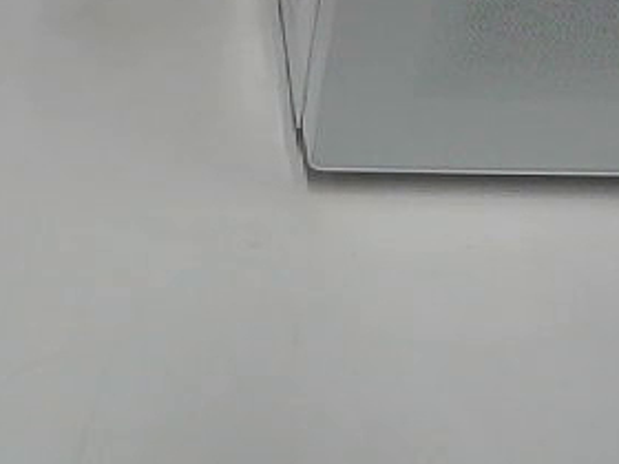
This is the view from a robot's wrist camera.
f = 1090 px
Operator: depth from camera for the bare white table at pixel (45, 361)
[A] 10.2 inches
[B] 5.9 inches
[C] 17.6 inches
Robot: C
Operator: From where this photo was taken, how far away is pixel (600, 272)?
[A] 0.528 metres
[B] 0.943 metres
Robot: A
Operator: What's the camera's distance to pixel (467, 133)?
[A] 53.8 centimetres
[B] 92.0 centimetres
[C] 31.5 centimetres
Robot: A
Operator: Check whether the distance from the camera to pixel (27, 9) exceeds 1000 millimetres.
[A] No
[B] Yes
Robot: A
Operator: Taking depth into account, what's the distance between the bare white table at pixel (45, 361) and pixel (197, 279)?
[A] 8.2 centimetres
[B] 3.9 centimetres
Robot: A
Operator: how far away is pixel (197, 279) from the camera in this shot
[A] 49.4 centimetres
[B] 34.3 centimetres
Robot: A
